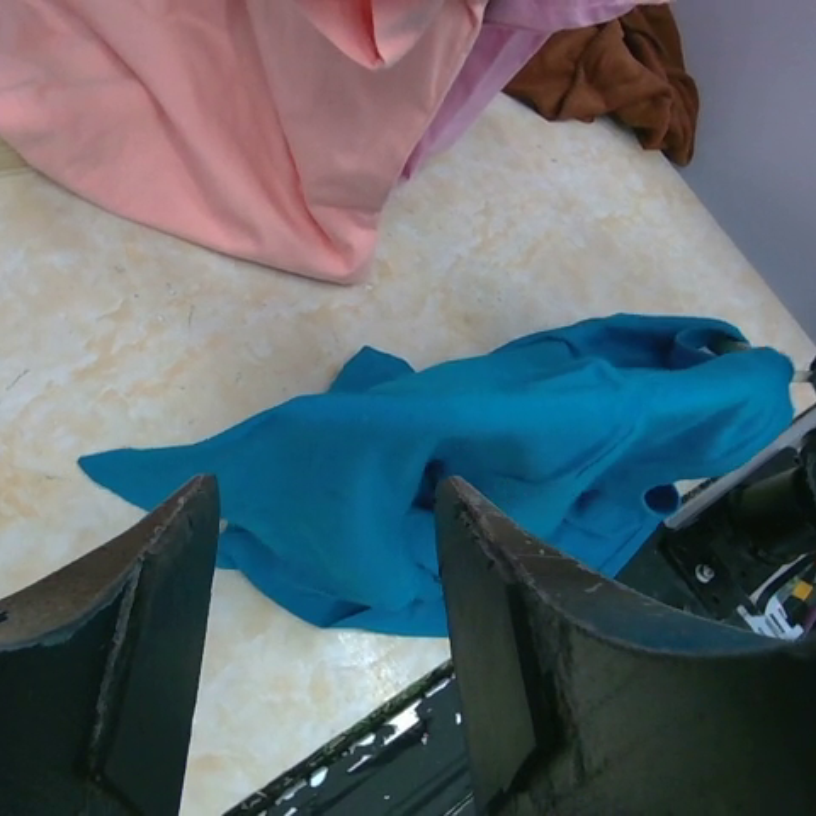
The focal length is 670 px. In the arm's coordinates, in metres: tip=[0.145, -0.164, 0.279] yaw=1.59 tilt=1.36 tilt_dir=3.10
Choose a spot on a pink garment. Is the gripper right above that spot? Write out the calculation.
Pink garment: at (250, 128)
Going straight down, the gripper lands at: (194, 652)
Error right in the image ≈ -0.002 m
Error up in the image ≈ 0.359 m
Image right, in the arm's axes = (cos(yaw), sin(yaw)) = (cos(1.59), sin(1.59)) = (-0.019, 1.000)
Image up, in the arm's axes = (-sin(yaw), cos(yaw)) = (-1.000, -0.019)
Move = error right · image right + error up · image up = -0.002 · (-0.019, 1.000) + 0.359 · (-1.000, -0.019) = (-0.359, -0.009) m
New position = tip + move = (0.145, -0.164) + (-0.359, -0.009) = (-0.214, -0.173) m
Distance to move = √((-0.359)² + (-0.009)²) = 0.359 m
Lined up (within 0.02 m)? 0.359 ≥ 0.02, so no
